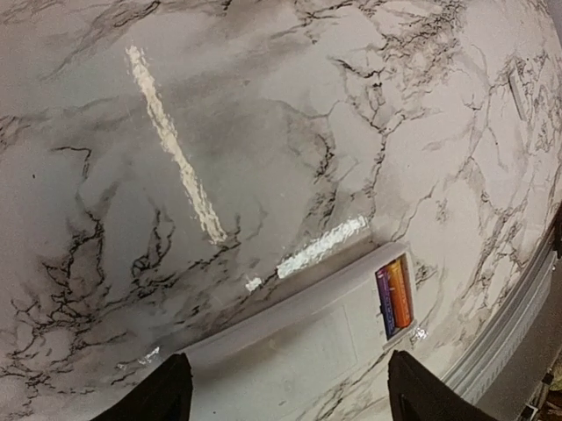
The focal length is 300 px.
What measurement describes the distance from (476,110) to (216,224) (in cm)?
20.2

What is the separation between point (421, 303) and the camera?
175mm

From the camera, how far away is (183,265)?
0.111m

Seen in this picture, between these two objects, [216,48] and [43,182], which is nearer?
[43,182]

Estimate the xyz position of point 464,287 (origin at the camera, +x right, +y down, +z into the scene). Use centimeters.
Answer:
(13.8, 5.5, 19.8)

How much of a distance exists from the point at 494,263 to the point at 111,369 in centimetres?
28.6

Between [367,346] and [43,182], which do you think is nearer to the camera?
[43,182]

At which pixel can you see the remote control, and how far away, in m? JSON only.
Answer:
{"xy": [290, 346], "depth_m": 0.115}

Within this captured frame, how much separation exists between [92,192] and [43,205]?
21 millimetres

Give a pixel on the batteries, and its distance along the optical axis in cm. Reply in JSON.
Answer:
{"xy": [397, 296], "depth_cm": 14.0}

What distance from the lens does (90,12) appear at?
0.266ft

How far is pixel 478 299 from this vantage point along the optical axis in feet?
0.696

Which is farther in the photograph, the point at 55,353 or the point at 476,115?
the point at 476,115

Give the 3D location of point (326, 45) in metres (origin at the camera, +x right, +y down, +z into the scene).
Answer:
(0.019, -0.083, 0.126)

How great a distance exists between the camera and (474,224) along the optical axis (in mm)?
193

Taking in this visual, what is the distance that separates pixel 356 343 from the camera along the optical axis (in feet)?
0.427

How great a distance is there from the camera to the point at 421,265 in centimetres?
16.9

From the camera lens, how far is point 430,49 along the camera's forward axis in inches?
6.17

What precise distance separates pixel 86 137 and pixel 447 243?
0.208 metres
